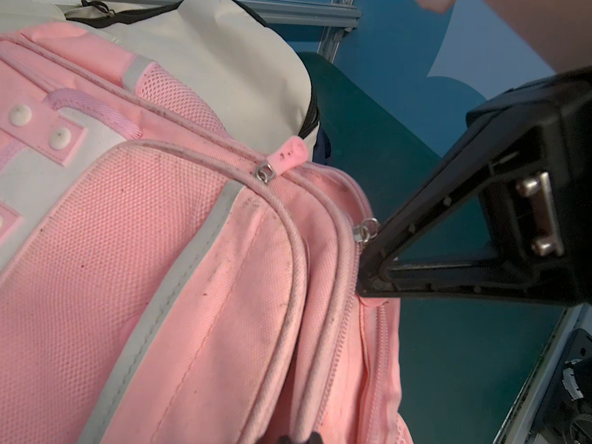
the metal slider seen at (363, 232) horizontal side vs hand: right
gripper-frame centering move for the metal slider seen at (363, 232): 0.027 m right, then 0.039 m up
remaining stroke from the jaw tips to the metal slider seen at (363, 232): 0.056 m
